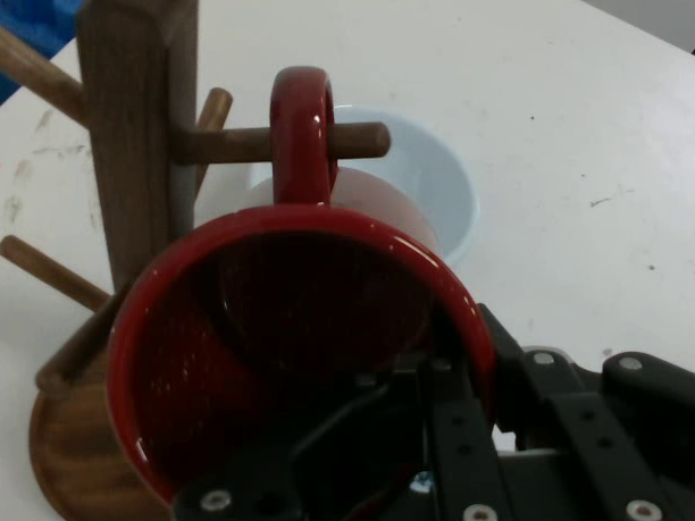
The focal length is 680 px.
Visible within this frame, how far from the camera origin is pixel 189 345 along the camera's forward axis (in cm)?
20.0

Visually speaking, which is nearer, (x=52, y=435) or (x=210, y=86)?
(x=52, y=435)

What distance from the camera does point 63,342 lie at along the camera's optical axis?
1.409ft

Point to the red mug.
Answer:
(296, 354)

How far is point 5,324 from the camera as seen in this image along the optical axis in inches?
16.82

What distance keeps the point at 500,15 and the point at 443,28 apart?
7.4 cm

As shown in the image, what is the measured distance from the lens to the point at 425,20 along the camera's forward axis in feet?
2.22

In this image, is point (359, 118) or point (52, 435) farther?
point (359, 118)

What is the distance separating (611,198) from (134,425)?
532 mm

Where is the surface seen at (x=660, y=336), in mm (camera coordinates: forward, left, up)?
(541, -245, -60)

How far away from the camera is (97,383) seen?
407 mm

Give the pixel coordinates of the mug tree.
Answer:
(137,140)

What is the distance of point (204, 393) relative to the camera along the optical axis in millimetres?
201

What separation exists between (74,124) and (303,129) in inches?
16.09

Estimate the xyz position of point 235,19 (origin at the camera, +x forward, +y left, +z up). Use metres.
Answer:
(0.616, 0.099, 0.214)

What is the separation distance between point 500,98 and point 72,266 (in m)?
0.40

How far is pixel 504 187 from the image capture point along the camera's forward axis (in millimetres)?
586

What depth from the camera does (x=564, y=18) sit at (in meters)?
0.73
